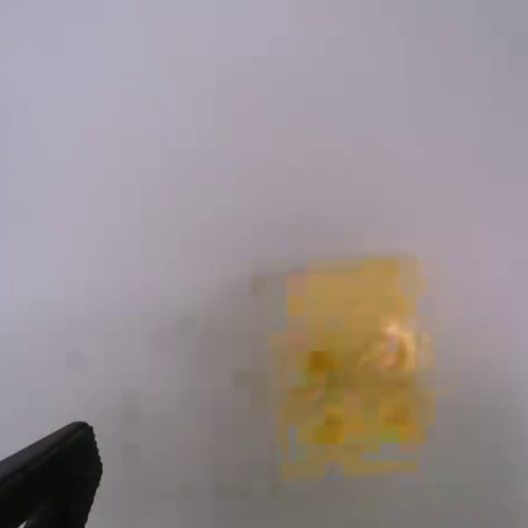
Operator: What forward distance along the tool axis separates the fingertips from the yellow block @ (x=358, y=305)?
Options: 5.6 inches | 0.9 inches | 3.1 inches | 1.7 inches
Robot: 1.7 inches
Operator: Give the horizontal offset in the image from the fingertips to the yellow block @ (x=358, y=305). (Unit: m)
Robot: 0.012 metres right
